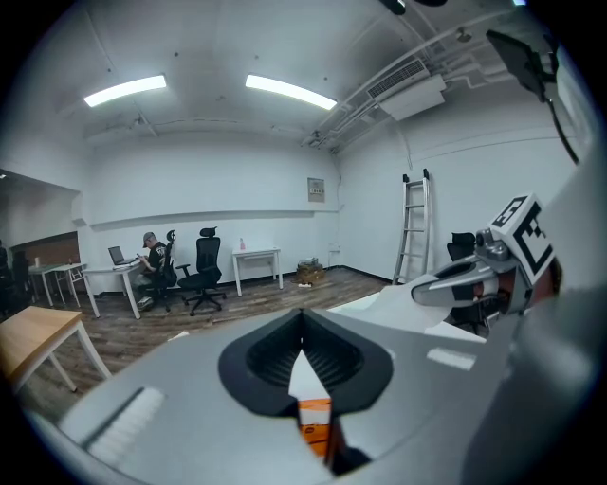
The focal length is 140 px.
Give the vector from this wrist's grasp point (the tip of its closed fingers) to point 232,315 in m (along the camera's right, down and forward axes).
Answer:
(-0.842, 0.881, 1.461)

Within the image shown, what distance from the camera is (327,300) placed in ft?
6.315

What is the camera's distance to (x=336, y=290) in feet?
7.317

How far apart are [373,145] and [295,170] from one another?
1574 millimetres

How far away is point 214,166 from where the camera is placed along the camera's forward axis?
2.072 meters

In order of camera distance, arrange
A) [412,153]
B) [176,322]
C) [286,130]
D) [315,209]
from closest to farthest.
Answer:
[176,322], [412,153], [286,130], [315,209]

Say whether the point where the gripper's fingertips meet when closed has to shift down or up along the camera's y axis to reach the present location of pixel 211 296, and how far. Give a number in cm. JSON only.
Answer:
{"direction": "down", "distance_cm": 77.0}

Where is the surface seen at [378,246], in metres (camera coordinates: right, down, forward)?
(1.422, 0.101, 2.386)

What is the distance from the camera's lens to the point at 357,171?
2.629 meters

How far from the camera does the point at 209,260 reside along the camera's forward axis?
186.2 cm

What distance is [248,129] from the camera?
2.128 metres

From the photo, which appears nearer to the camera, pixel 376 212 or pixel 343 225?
pixel 376 212

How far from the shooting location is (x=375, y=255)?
8.131 ft

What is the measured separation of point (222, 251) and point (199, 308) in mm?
1025

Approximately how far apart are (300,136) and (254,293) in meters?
3.072

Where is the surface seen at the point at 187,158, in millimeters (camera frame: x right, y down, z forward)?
(-1901, -1400, 1848)

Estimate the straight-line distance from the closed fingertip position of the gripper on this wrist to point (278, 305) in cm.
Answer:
194.0

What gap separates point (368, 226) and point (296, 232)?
141.1cm

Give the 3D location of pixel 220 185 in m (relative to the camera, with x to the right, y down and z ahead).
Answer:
(-1.345, -0.953, 2.159)

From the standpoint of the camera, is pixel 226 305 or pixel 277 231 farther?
pixel 277 231

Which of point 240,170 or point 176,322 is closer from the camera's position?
point 176,322

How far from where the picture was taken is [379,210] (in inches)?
90.72

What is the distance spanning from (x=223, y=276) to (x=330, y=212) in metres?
2.558

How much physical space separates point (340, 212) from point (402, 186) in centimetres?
147.4

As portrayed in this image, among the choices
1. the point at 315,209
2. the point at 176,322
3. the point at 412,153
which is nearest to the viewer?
the point at 176,322

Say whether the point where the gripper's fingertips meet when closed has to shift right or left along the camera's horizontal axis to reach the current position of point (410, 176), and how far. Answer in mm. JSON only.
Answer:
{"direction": "right", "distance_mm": 1660}

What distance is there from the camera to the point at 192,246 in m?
2.110
